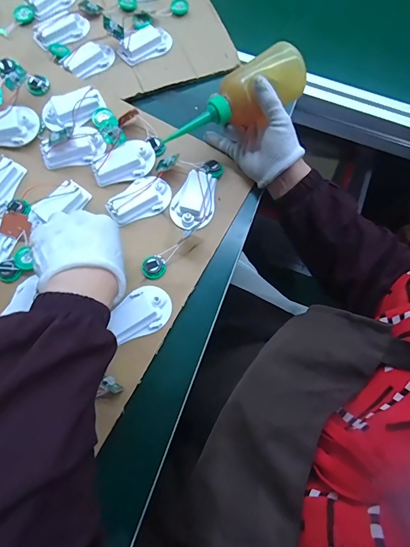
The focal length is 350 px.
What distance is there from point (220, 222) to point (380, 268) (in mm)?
199

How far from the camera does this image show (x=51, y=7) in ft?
1.72

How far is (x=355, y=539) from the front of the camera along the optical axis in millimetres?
168

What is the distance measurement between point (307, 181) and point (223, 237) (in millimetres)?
120

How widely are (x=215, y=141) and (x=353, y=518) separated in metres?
0.42

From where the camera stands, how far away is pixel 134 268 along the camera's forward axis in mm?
420

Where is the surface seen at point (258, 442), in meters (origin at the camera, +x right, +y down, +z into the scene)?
(0.039, 0.121, 0.247)

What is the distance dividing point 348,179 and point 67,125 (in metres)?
0.78

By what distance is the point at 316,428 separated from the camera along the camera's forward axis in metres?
0.23

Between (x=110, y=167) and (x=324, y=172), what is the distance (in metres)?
0.75

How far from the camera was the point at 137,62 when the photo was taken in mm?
496

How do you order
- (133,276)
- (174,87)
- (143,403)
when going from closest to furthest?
(143,403) < (133,276) < (174,87)

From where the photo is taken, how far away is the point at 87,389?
24.1 cm

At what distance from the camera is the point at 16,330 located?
0.26 metres

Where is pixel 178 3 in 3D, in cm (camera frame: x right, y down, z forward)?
(-3.8, -40.7, 52.2)

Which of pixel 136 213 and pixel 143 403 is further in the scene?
pixel 136 213

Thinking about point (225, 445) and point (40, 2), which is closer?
point (225, 445)

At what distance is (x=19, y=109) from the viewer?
1.479 ft

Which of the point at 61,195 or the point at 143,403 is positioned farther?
the point at 61,195

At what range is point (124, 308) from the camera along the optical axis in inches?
15.51

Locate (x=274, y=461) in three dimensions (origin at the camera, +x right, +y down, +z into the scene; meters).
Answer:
(0.048, 0.127, 0.232)

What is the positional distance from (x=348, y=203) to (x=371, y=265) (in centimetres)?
8.0

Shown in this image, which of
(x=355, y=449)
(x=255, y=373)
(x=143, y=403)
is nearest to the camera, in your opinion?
(x=355, y=449)
